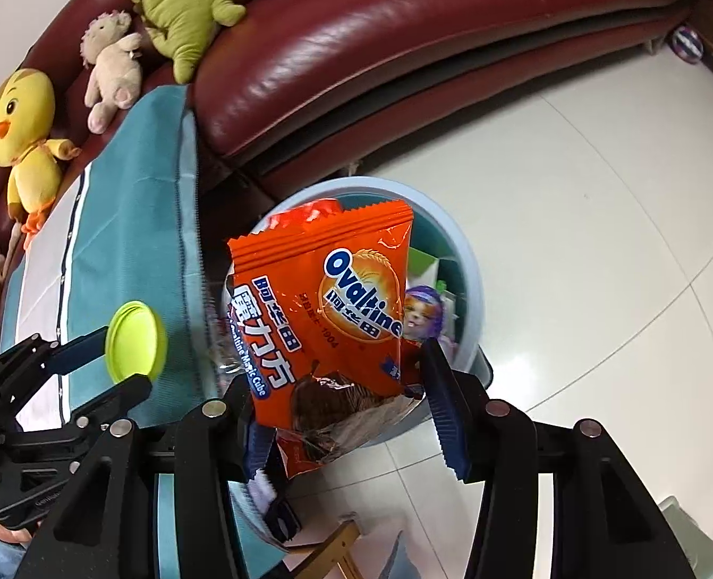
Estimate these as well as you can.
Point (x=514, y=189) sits 67.2 cm from the camera.
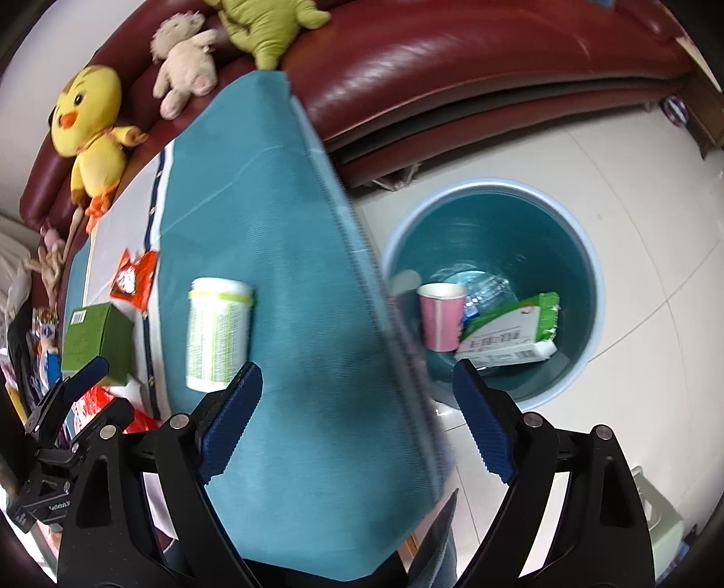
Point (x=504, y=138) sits 69.9 cm from the camera.
